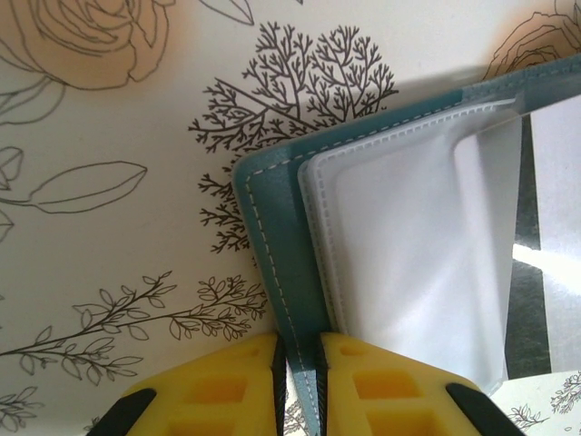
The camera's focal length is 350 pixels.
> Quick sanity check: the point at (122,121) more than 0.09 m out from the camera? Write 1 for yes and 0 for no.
0
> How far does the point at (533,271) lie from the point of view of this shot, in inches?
Looks like 4.0 in.
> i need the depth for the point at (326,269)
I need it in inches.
It's roughly 3.3 in from the lens.
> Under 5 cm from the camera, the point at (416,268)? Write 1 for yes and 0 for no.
0
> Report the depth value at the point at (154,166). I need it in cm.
Approximately 6.9 cm.
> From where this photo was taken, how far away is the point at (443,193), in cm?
The point at (443,193) sits about 8.7 cm away.
